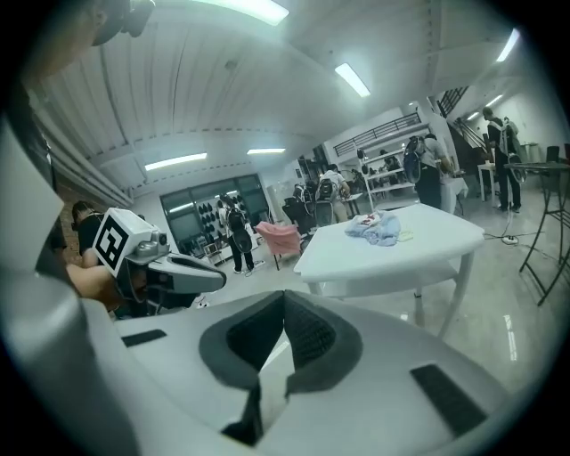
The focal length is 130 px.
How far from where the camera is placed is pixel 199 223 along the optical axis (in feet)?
11.970

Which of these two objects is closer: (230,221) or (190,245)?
(230,221)

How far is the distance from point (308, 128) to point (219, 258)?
436.8 cm

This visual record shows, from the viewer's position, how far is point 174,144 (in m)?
1.847

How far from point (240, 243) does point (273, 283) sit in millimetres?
1031

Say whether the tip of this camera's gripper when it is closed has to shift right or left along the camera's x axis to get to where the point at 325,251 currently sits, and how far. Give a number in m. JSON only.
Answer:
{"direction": "right", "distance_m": 0.200}

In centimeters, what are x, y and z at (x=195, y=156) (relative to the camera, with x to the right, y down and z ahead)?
(-170.9, -133.7, 214.2)

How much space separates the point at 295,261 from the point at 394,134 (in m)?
3.548

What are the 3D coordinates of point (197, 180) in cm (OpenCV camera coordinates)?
(-263.1, -137.1, 353.9)

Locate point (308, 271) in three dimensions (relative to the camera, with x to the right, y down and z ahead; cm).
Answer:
(9.4, 17.6, 49.9)

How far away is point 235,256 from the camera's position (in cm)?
262.7

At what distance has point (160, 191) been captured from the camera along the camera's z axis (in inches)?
114.19

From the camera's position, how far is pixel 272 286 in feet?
5.949

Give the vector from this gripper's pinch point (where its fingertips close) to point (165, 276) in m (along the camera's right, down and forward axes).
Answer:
(-0.137, 0.009, 0.019)

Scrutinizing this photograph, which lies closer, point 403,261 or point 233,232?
point 403,261

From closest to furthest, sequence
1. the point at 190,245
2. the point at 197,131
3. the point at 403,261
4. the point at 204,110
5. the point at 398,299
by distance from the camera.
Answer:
the point at 403,261 → the point at 398,299 → the point at 204,110 → the point at 197,131 → the point at 190,245

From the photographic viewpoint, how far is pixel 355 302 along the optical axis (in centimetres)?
104.2

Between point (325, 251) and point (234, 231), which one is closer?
point (325, 251)

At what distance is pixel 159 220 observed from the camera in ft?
9.516

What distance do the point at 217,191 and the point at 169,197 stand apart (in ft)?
4.906

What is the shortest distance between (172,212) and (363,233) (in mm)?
4509

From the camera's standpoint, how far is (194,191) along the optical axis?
3.642 metres

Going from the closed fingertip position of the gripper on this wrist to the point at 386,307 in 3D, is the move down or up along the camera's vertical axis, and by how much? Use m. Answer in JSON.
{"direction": "down", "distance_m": 0.616}

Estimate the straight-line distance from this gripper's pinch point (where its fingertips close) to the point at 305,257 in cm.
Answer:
53.7

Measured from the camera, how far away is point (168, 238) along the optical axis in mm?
3002

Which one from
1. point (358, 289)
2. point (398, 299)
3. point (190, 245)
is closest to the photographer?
point (358, 289)

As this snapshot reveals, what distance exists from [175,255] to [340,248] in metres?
0.595
